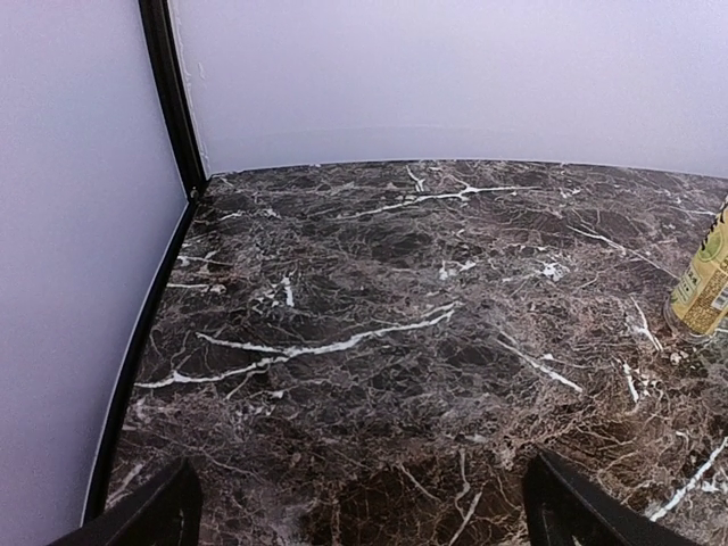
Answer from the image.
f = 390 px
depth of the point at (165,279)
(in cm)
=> approx. 39.4 cm
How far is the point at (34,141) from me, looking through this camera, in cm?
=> approx. 22.1 cm
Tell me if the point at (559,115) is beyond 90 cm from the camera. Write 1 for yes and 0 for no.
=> 0
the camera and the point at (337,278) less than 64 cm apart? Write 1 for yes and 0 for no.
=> 1
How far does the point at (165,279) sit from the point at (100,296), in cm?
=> approx. 8.7 cm
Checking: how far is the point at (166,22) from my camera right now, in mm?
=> approx. 394 mm
